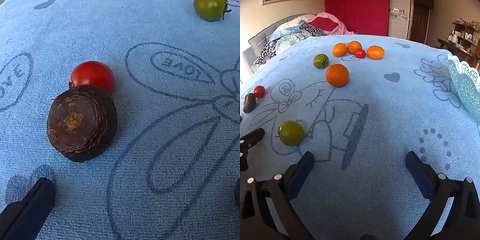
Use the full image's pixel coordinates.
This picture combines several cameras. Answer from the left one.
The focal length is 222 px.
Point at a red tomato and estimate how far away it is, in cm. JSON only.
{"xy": [93, 76], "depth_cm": 13.2}
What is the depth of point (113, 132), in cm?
11.4
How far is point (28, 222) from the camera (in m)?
0.076
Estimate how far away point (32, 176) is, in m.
0.113
